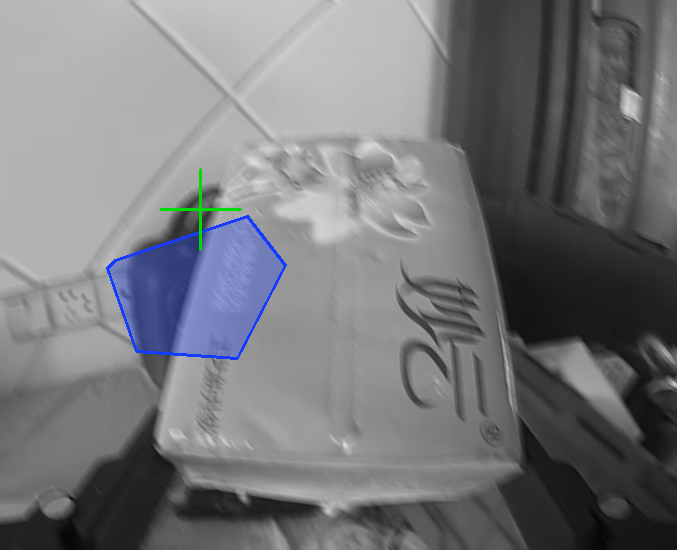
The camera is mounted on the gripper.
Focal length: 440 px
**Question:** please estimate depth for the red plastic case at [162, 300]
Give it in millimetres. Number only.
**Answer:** 542

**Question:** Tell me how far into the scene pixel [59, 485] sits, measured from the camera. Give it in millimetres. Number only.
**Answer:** 436

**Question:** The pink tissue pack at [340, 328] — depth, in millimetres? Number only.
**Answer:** 105

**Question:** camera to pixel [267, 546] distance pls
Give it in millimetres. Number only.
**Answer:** 414

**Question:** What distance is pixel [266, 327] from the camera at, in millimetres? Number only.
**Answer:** 105

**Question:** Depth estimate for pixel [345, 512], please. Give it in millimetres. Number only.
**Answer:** 424

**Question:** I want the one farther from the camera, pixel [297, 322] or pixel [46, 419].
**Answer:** pixel [46, 419]

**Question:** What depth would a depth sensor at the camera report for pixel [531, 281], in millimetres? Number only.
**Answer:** 682

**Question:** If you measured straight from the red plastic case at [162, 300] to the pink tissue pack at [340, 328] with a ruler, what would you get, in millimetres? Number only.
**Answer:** 493

